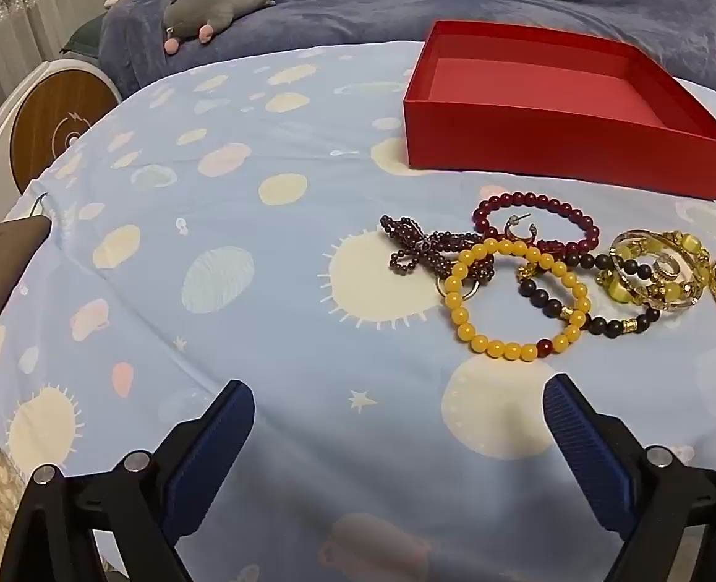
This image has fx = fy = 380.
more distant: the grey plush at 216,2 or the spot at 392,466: the grey plush at 216,2
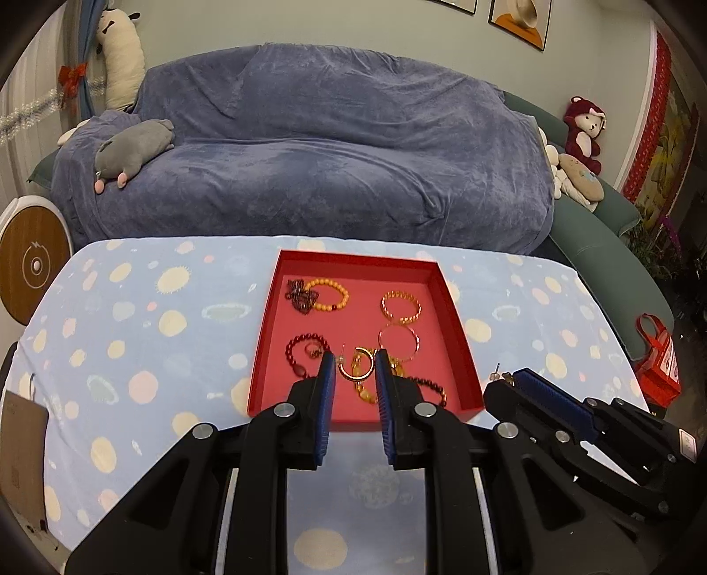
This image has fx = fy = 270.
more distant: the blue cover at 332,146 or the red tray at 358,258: the blue cover
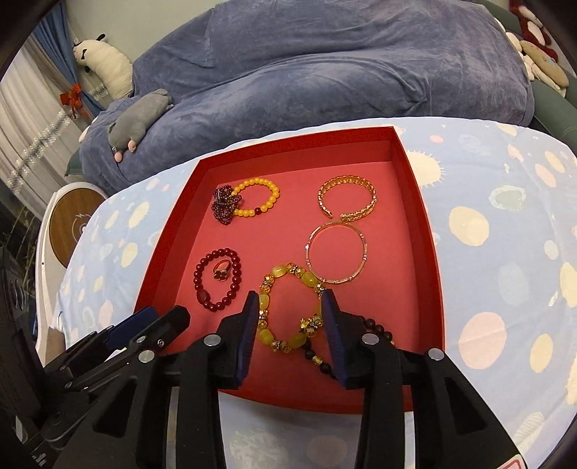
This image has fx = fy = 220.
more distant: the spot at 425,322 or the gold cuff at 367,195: the gold cuff at 367,195
